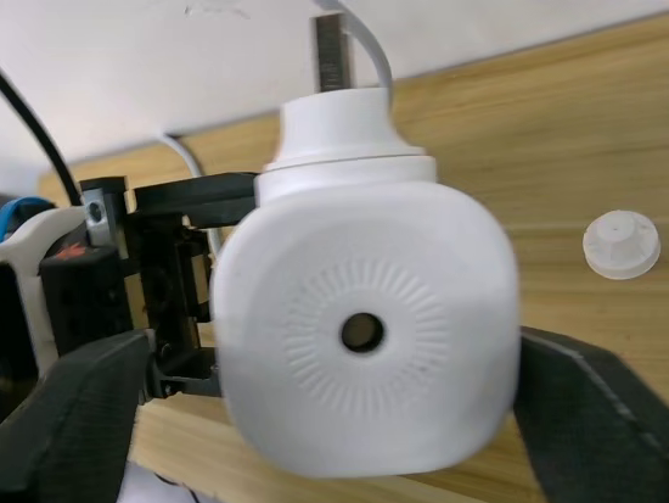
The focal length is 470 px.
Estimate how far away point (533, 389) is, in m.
0.086
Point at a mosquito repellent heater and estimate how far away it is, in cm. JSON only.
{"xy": [366, 336], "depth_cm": 8.7}
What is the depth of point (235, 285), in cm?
8.4
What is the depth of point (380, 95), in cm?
8.9
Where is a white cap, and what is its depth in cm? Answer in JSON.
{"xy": [620, 242], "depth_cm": 20.3}
